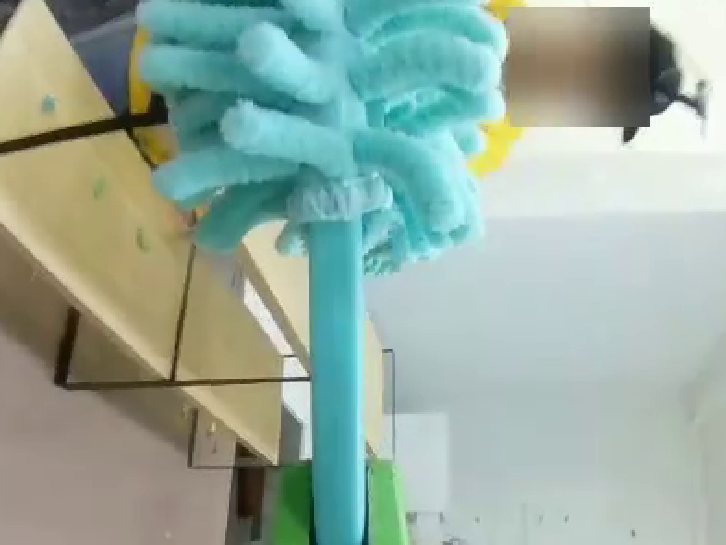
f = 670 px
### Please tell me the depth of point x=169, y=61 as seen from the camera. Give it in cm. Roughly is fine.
11

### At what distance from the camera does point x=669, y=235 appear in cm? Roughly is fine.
242

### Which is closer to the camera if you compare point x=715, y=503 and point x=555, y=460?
point x=715, y=503

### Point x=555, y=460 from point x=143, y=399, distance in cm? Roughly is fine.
307

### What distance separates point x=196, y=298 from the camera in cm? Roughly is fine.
82

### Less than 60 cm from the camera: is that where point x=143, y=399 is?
No.

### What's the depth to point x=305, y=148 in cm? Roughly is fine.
11

